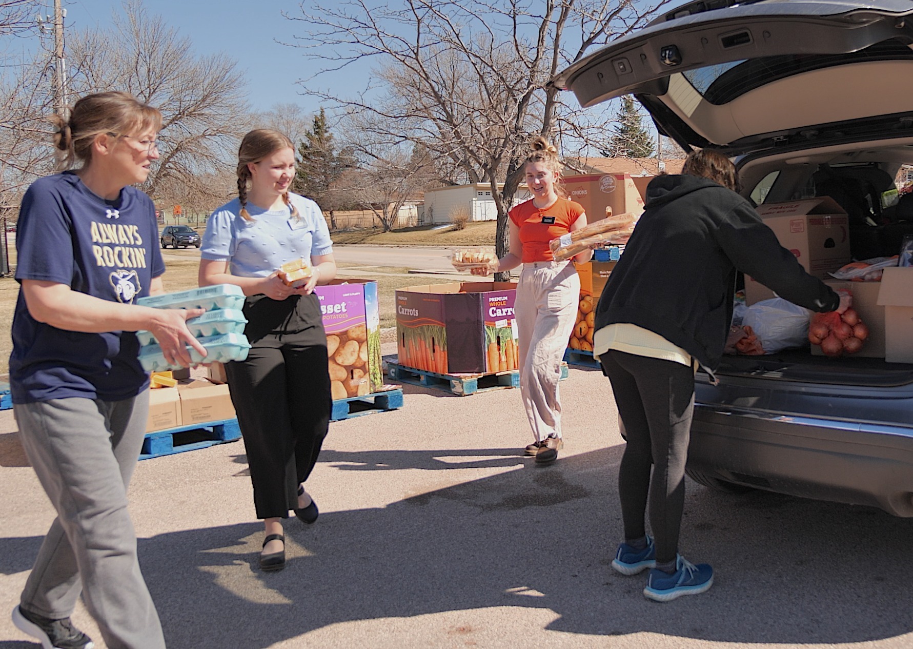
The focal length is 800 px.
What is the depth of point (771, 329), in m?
3.95
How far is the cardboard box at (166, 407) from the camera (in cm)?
557.0
